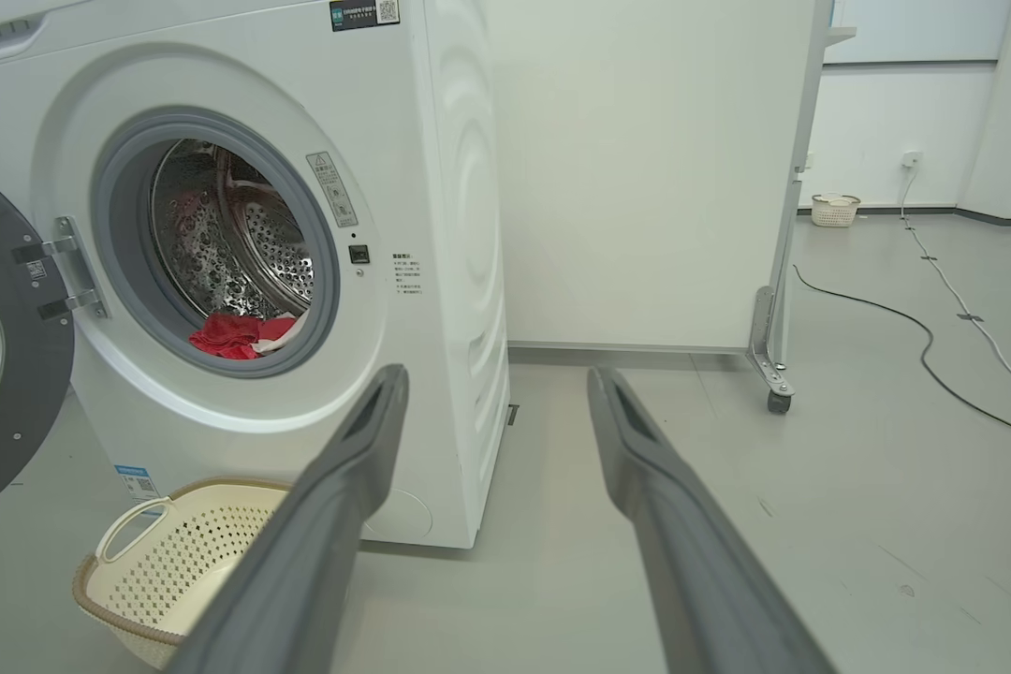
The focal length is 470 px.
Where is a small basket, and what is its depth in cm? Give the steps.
Location: (145, 591)
Opposite edges: (111, 630), (220, 478)
Span in the image = sqrt((220 - 111)**2 + (630 - 478)**2) = 187 px
Real span ~ 22.4 cm
Distance = focal length * real span / span in the image = 470 * 22.4 / 187 = 56.3 cm
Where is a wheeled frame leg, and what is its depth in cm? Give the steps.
Location: (765, 298)
Opposite edges: (756, 297), (777, 413)
Span in the image = sqrt((777 - 756)**2 + (413 - 297)**2) = 118 px
Real span ~ 25.7 cm
Distance = focal length * real span / span in the image = 470 * 25.7 / 118 = 102.4 cm
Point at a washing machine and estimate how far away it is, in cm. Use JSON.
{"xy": [332, 146], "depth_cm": 45.4}
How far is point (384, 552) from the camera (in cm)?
70.9
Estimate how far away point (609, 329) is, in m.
1.097
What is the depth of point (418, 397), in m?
0.558
